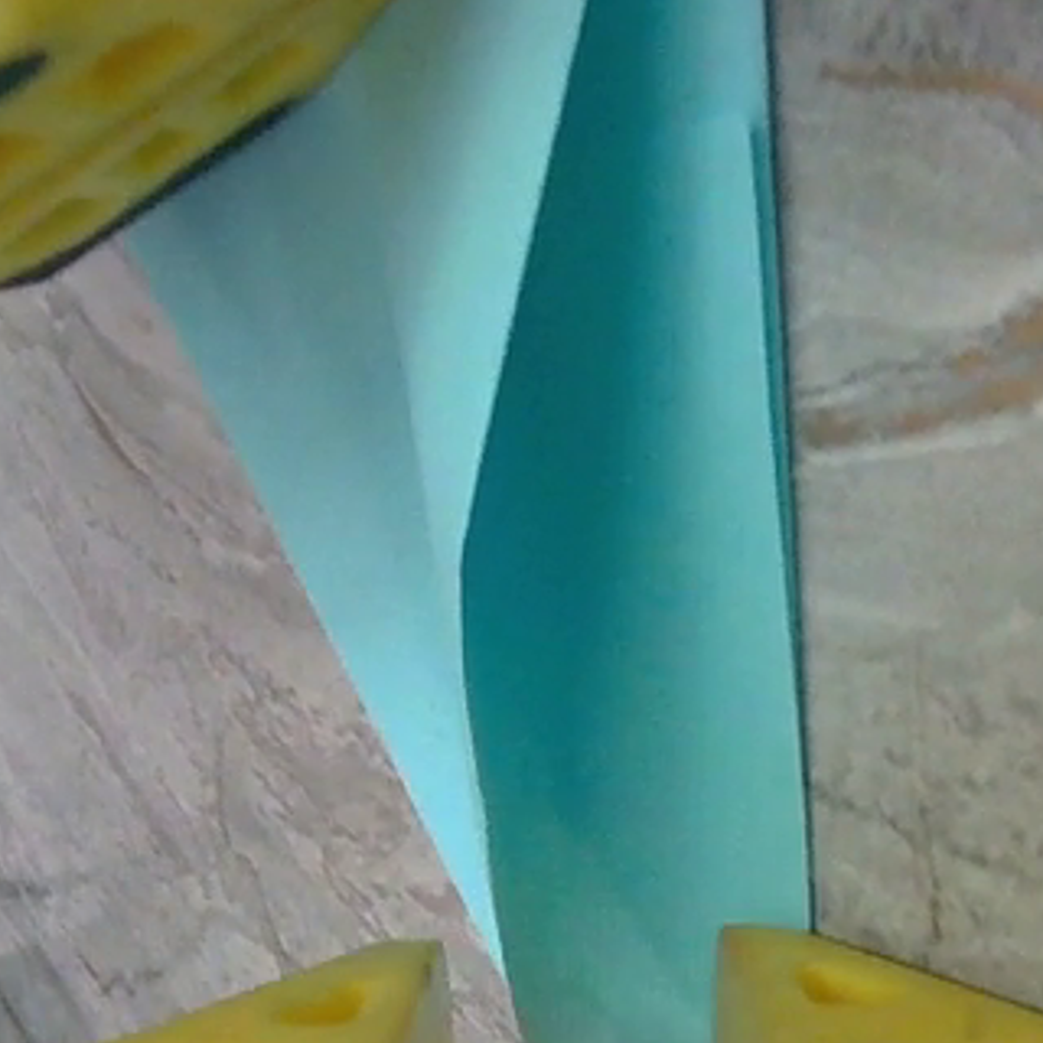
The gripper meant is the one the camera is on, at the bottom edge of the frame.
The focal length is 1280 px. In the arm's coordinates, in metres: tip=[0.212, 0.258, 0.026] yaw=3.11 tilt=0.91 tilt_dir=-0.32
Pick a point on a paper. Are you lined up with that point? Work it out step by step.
Paper: at (470, 301)
Spot straight below the gripper: (694, 942)
Offset right in the image ≈ -0.024 m
Offset up in the image ≈ 0.049 m
Image right, in the arm's axes = (cos(yaw), sin(yaw)) = (cos(3.11), sin(3.11)) = (-1.000, 0.032)
Image up, in the arm's axes = (-sin(yaw), cos(yaw)) = (-0.032, -1.000)
Move = offset right × image right + offset up × image up = -0.024 × (-1.000, 0.032) + 0.049 × (-0.032, -1.000) = (0.022, -0.050) m
Target = tip + move = (0.212, 0.258) + (0.022, -0.050) = (0.234, 0.208) m
Distance to move = √(0.022² + (-0.050)²) = 0.055 m
Lined up (within 0.02 m)? 0.055 ≥ 0.02, so no
